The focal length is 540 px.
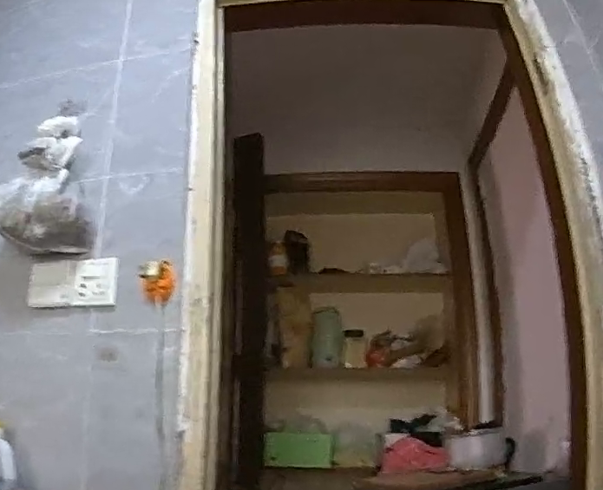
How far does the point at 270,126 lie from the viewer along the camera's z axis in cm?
231.3

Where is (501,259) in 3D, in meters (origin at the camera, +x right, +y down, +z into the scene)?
(0.738, 0.024, 1.877)

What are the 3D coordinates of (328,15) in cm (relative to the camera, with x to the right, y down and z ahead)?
(8.9, -55.7, 121.1)

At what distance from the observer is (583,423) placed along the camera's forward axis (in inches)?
32.69

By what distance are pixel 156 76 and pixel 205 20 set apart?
0.608 ft

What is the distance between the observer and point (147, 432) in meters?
0.781

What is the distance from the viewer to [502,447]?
139.3cm

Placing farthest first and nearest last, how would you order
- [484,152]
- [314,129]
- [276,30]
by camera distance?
[314,129], [484,152], [276,30]

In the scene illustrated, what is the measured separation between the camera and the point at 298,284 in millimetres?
2226

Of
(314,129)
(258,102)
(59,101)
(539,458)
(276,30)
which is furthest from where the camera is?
(314,129)

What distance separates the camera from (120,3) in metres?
1.128

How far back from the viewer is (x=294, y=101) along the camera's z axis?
2167mm

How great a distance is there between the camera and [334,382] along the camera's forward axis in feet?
6.924

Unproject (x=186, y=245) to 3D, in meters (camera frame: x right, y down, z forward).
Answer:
(-0.195, 0.000, 0.895)

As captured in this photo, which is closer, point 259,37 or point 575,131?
point 575,131

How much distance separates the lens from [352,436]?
198.6cm

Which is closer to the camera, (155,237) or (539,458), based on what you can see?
(155,237)

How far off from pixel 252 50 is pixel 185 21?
81.6 cm

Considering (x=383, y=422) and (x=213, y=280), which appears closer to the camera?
(x=213, y=280)

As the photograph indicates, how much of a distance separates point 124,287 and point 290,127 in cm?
161.0

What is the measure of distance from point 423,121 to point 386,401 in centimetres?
119.5

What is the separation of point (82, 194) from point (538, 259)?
1.264 metres

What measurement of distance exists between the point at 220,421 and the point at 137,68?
72.9 cm
